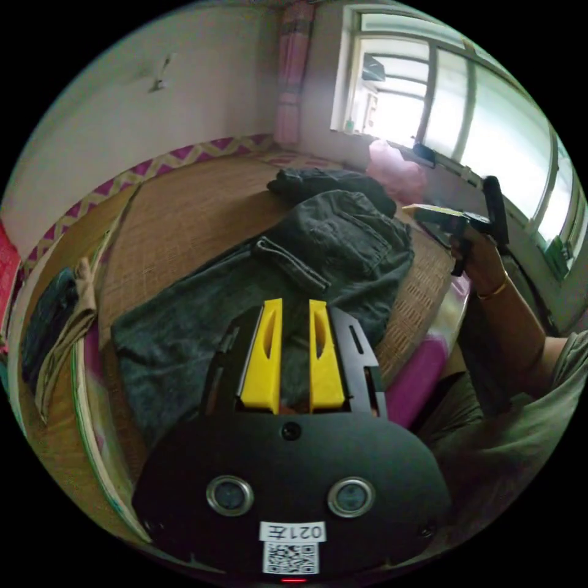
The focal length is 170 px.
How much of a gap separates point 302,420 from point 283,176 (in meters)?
0.58

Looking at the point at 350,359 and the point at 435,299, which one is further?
the point at 435,299

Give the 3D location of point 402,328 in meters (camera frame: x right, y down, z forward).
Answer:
(0.166, 0.047, 0.243)

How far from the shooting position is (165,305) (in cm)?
23.1

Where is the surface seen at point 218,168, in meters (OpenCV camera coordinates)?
(-0.496, -0.819, 0.829)

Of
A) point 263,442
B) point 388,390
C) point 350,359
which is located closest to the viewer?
point 263,442

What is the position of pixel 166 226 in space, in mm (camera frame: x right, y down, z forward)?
(-380, -208, 385)

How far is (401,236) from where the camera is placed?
14.16 inches

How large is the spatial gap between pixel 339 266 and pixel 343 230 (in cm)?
9.2

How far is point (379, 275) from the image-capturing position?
0.29 metres

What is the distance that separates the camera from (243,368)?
0.237ft

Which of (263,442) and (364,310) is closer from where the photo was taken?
(263,442)

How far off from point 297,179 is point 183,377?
533mm

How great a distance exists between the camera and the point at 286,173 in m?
0.45

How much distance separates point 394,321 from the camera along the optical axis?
249 mm

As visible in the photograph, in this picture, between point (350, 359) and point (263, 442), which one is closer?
point (263, 442)

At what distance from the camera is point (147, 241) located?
344mm

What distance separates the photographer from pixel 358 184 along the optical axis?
1.432 feet

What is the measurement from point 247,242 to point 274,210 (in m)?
0.18

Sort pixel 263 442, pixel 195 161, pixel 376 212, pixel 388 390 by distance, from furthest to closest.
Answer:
pixel 195 161 > pixel 376 212 > pixel 388 390 > pixel 263 442

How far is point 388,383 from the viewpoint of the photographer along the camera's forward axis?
196 millimetres

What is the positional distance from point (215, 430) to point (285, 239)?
1.032 ft

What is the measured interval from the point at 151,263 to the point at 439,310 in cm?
60.9
